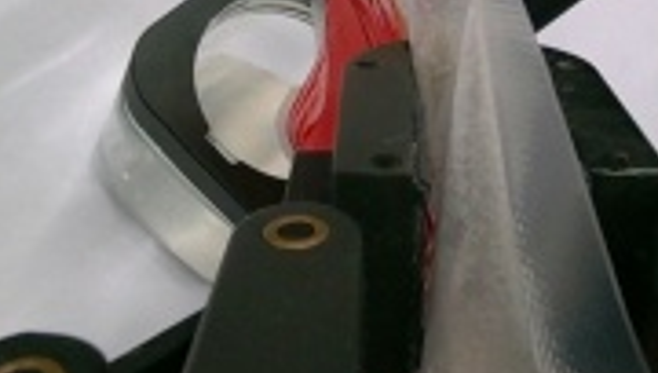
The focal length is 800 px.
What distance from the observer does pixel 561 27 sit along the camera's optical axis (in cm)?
37.0

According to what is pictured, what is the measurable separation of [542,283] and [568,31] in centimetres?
32.3

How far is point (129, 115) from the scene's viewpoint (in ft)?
0.699

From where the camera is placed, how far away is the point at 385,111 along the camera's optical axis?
96mm

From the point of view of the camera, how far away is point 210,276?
26.8 cm

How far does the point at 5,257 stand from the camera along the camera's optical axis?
0.260m

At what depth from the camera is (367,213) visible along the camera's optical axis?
0.279 feet

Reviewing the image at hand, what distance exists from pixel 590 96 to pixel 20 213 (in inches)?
8.41

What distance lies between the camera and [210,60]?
305 millimetres

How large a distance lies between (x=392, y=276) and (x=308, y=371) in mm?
25

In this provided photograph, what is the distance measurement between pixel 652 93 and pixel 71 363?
14.46 inches

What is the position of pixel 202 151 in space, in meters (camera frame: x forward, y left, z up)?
(0.206, 0.032, 0.009)

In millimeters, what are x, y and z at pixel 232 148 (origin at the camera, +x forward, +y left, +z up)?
(209, 25, 10)

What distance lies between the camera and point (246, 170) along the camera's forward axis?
209mm

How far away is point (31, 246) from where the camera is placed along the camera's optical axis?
264 millimetres

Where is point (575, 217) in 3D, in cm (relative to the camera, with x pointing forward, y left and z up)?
(7.8, -2.5, -0.3)

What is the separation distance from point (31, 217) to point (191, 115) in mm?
89
